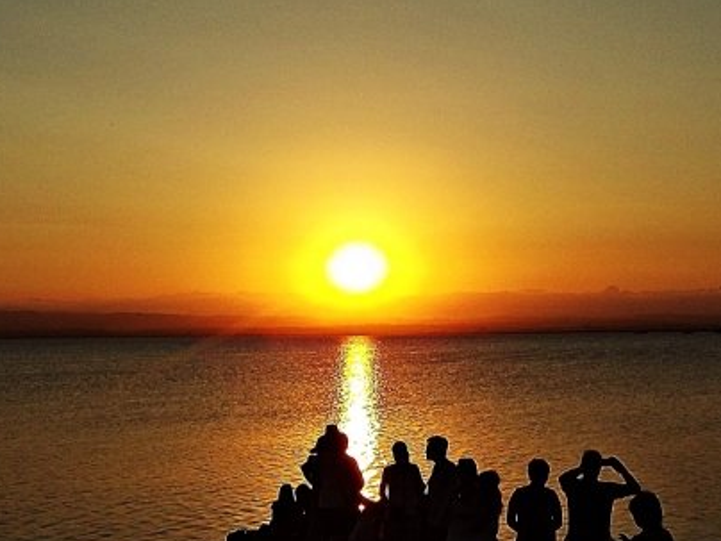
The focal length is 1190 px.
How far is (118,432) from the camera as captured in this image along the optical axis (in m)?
65.6

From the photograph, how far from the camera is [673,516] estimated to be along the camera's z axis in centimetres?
3291

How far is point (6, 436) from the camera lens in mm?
63964

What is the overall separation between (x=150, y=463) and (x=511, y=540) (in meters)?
23.9

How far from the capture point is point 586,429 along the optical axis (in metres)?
64.1

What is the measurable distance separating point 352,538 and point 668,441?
36.8 m

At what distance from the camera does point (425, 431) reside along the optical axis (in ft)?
224

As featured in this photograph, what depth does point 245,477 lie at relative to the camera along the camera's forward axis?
148ft

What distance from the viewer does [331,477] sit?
21.0 m

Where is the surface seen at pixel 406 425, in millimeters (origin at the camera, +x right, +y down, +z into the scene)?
(2817, 9695, 73755)

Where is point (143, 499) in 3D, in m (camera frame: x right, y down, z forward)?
(-7.20, 7.60, 39.16)

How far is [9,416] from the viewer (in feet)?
260

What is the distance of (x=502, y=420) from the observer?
71116 millimetres

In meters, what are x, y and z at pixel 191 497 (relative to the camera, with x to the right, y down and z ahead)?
(-5.67, 7.64, 39.71)
